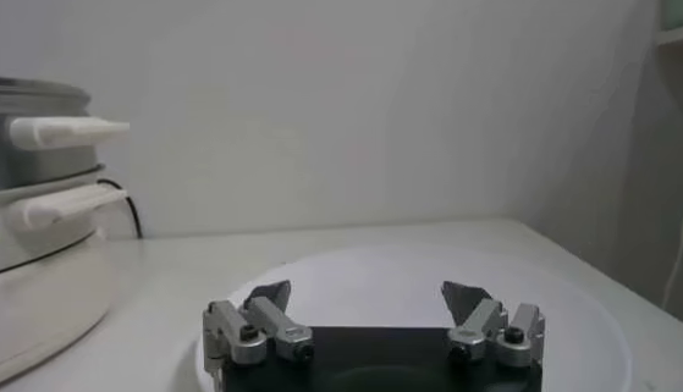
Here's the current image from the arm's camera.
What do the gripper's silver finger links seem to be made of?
Metal

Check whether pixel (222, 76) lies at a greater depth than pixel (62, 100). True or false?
true

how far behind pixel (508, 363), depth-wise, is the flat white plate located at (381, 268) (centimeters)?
around 32.5 centimetres

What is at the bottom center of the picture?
A robot gripper

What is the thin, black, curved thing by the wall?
A cable

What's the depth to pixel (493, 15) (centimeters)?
around 61.2 centimetres

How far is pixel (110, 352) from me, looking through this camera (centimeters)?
around 35.5 centimetres

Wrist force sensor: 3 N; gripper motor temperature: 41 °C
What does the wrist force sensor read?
3 N

